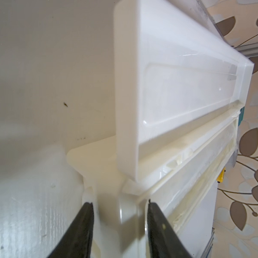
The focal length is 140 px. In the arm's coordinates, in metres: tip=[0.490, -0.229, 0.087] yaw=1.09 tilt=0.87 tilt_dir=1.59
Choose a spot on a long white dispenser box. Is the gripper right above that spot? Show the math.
Long white dispenser box: at (183, 89)
Where the gripper would land: (121, 209)
Error right in the image ≈ 0.044 m
Error up in the image ≈ 0.075 m
Image right, in the arm's axes = (cos(yaw), sin(yaw)) = (cos(1.09), sin(1.09)) = (0.462, 0.887)
Image up, in the arm's axes = (-sin(yaw), cos(yaw)) = (-0.887, 0.462)
Move = error right * image right + error up * image up = 0.044 * (0.462, 0.887) + 0.075 * (-0.887, 0.462) = (-0.046, 0.074) m
Goal = tip + move = (0.490, -0.229) + (-0.046, 0.074) = (0.444, -0.155) m
Distance to move = sqrt((-0.046)^2 + 0.074^2) = 0.087 m
Lined up (within 0.02 m)? 0.087 >= 0.02, so no
